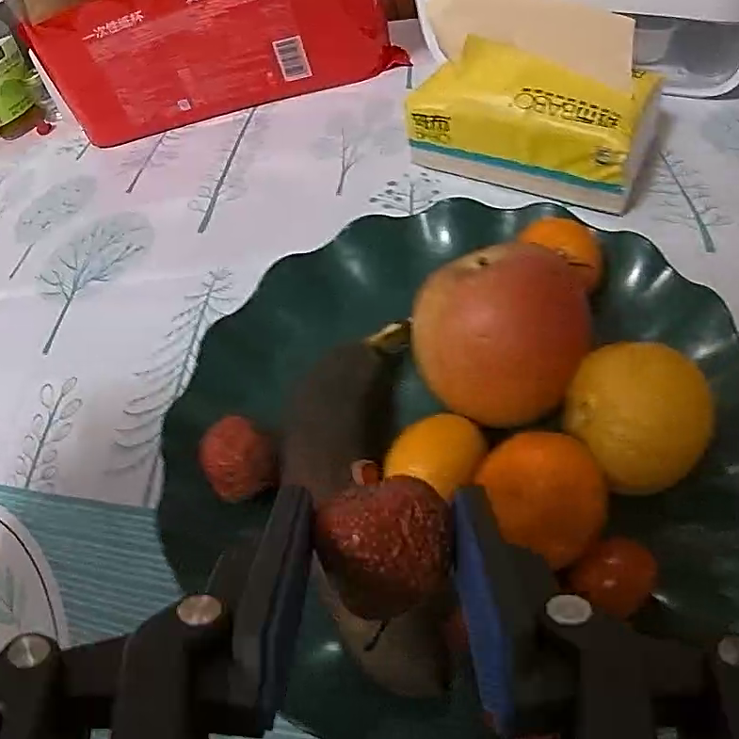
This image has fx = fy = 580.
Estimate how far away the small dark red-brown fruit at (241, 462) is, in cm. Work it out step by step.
True span ≈ 3.1 cm
Edge pixels: (218, 421), (258, 492)
Span in the image = √((258 - 218)² + (492 - 421)²) = 81 px
Distance from the camera = focal length · true span / span in the image = 580 · 3.1 / 81 = 22.2 cm
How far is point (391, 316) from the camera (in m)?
0.265
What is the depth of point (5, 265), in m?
0.385
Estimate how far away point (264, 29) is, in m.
0.384
